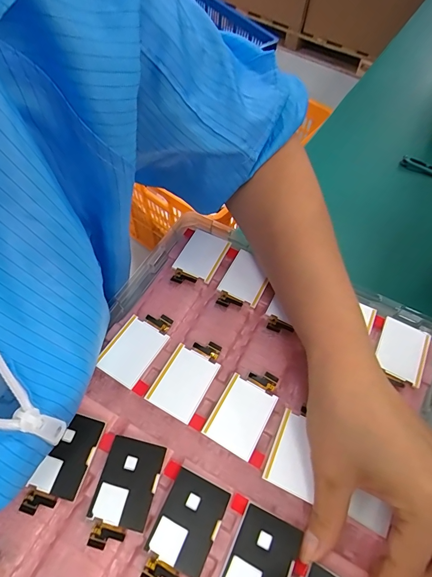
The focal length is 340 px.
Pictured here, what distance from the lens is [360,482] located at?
0.18 m

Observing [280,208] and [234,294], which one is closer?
[280,208]

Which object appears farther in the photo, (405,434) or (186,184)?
(186,184)

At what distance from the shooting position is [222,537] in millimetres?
204

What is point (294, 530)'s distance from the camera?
0.660ft

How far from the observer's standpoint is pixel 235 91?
21.7 cm

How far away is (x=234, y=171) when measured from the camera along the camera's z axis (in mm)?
240

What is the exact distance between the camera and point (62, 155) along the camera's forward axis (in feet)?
0.61

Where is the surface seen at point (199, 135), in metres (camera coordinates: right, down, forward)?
(-0.010, -0.094, 0.213)

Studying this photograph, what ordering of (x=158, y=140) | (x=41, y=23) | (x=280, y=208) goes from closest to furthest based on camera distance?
(x=41, y=23) → (x=158, y=140) → (x=280, y=208)

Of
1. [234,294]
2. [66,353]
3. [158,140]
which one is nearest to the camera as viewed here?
[66,353]

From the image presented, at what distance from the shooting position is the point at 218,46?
0.673ft

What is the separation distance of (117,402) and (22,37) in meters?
0.21

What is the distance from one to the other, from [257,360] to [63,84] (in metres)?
0.20

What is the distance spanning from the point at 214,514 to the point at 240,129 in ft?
0.78

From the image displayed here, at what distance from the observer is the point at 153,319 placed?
265 millimetres

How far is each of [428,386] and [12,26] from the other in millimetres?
321

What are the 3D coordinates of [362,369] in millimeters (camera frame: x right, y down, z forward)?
(81, 45, 191)

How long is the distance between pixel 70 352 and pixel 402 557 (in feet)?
0.65

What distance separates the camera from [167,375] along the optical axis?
0.24 m

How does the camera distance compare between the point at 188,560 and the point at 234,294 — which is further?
the point at 234,294

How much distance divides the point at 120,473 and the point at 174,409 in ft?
0.16

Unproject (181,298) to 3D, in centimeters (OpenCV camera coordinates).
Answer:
(-2.8, 0.8, 28.1)
